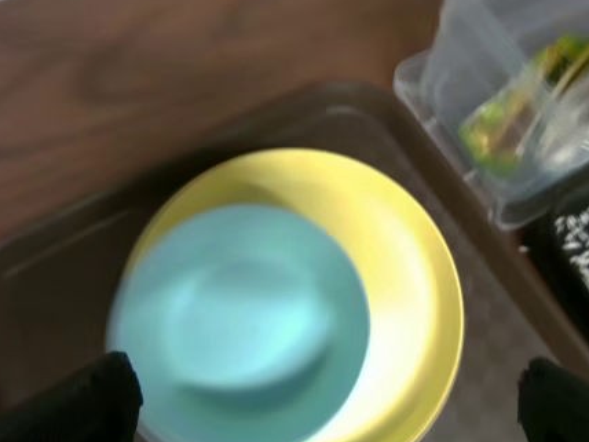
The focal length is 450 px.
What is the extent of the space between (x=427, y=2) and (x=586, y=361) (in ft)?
0.932

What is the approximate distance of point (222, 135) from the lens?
300 mm

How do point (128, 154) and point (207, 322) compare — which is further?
point (128, 154)

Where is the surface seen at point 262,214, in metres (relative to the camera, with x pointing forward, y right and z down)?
(0.239, -0.016, -0.004)

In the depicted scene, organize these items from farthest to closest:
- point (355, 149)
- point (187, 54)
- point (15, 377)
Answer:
1. point (187, 54)
2. point (355, 149)
3. point (15, 377)

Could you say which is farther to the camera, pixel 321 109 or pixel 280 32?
pixel 280 32

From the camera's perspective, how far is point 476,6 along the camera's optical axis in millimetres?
215

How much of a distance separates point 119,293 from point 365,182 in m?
0.160

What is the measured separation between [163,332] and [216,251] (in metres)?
0.053

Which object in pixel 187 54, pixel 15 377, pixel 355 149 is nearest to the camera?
pixel 15 377

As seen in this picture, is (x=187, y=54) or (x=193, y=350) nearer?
(x=193, y=350)

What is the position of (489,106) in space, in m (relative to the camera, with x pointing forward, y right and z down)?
(0.292, 0.132, -0.077)

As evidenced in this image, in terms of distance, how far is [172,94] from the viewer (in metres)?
0.318

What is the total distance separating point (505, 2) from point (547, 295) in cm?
19.3

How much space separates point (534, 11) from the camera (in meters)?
0.322

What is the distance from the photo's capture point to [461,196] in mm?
280

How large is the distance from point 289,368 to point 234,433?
47 mm

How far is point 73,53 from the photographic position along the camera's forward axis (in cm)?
32.9

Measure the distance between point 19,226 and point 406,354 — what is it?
0.799 ft

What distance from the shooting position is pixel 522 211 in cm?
27.6

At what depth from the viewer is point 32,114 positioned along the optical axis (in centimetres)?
31.2

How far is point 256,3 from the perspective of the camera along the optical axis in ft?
1.135

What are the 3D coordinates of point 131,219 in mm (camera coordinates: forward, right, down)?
(284, -100, -1)
